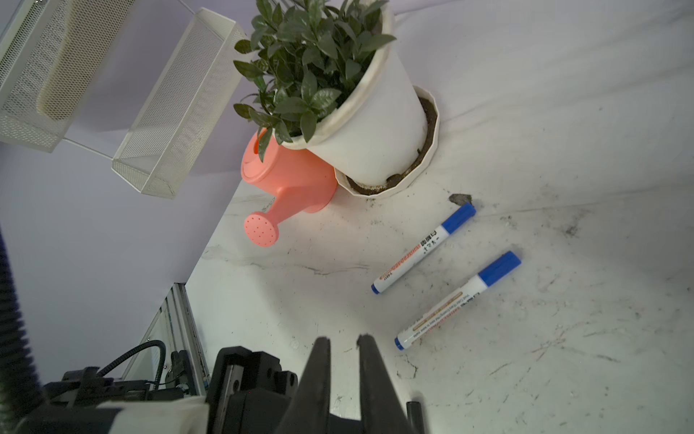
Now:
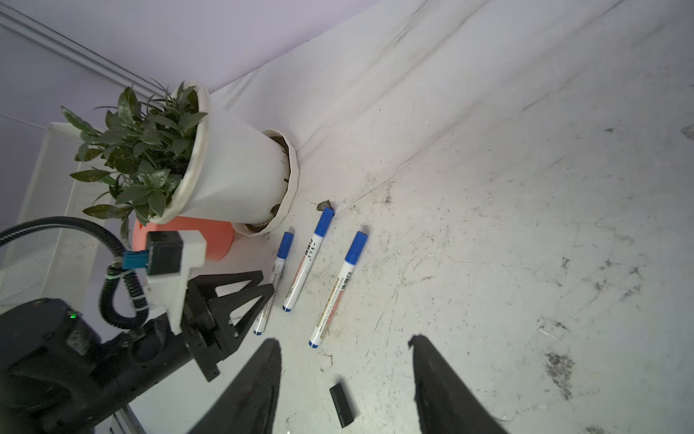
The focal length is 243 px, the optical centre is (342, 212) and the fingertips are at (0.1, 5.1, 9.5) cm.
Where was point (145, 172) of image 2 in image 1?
[307, 85]
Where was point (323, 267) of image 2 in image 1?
[437, 268]
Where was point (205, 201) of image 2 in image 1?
[342, 142]
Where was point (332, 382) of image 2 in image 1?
[409, 395]
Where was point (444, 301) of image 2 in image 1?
[629, 403]
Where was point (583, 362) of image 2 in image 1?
out of view
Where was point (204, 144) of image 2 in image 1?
[377, 76]
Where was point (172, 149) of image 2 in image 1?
[339, 70]
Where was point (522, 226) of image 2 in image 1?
out of view
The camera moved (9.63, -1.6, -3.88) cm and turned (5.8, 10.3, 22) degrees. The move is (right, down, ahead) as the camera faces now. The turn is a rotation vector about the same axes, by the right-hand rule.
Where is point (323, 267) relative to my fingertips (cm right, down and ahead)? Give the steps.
Same point in image 1: (437, 268)
Lens distortion: small
Without the rotation = (437, 268) rotated by (-5.8, -10.3, -22) degrees = (410, 259)
Parallax in x = 410 − 323 = 87 px
Pixels from centre = 410 − 342 = 68 px
Depth = (focal length × move right − pixels from centre × move ahead) ÷ parallax = (243 × 9.63 − 68 × (-3.88)) ÷ 87 = (2340.09 − (-263.84)) ÷ 87 = 2603.93 ÷ 87 = 29.9 cm
Right of the camera ≈ -2.3 cm
Down from the camera ≈ 6.3 cm
Offset = (right, down, depth) − fingertips = (-2.3, 6.3, 29.9) − (0.1, 5.1, 9.5) = (-2.4, 1.2, 20.4) cm
Would closing now pinch that exact spot? no
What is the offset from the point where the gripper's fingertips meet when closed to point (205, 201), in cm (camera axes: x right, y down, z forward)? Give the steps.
Same point in image 1: (342, 142)
Lens distortion: small
Without the rotation = (342, 142) rotated by (-5.8, -10.3, -22) degrees = (278, 179)
Parallax in x = 278 − 205 = 73 px
Pixels from centre = 278 − 342 = -64 px
Depth = (focal length × move right − pixels from centre × move ahead) ÷ parallax = (243 × 9.63 − (-64) × (-3.88)) ÷ 73 = (2340.09 − 248.32) ÷ 73 = 2091.77 ÷ 73 = 28.7 cm
Right of the camera = (x − centre x) × depth ÷ focal length = (205 − 342) × 28.7 ÷ 243 = -16.2 cm
Down from the camera = (y − centre y) × depth ÷ focal length = (201 − 212) × 28.7 ÷ 243 = -1.3 cm
Offset = (right, down, depth) − fingertips = (-16.2, -1.3, 28.7) − (0.1, 5.1, 9.5) = (-16.3, -6.4, 19.2) cm
Would closing now pinch that exact spot? no
